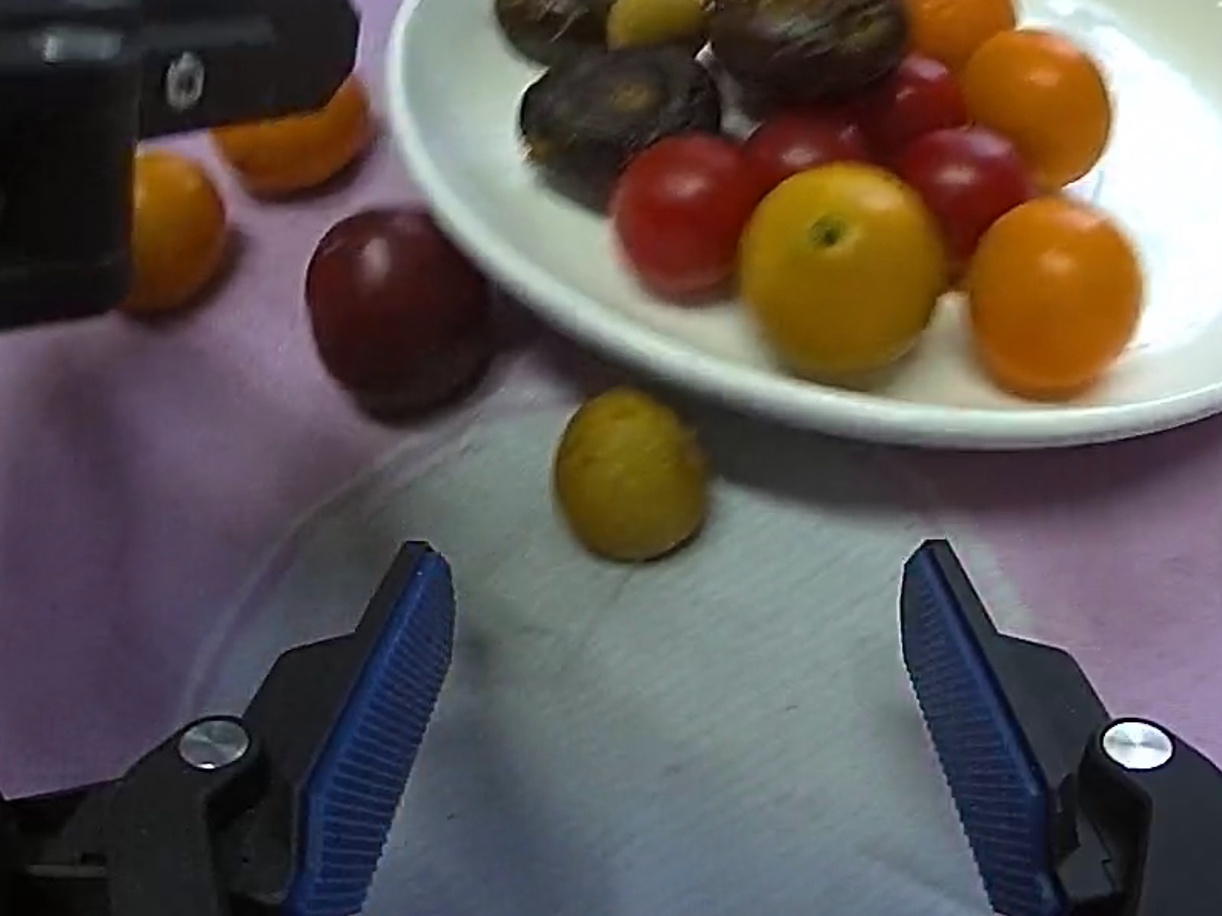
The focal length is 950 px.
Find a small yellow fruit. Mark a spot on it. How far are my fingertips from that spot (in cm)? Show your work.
Where the fingertips would meet: at (687, 581), depth ~ 12.9 cm
Small yellow fruit: at (630, 474), depth ~ 15.4 cm
Forward = object depth - fingertip depth = 15.4 - 12.9 = 2.5 cm
Right of the fingertips ~ -0.9 cm
Down from the fingertips ~ -1.1 cm
Total distance = sqrt(forward**2 + right**2 + down**2) = sqrt(2.5**2 + (-0.9)**2 + (-1.1)**2) = 2.9 cm
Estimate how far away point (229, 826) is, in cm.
6.7
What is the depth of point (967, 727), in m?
0.09
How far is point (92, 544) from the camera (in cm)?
16.4
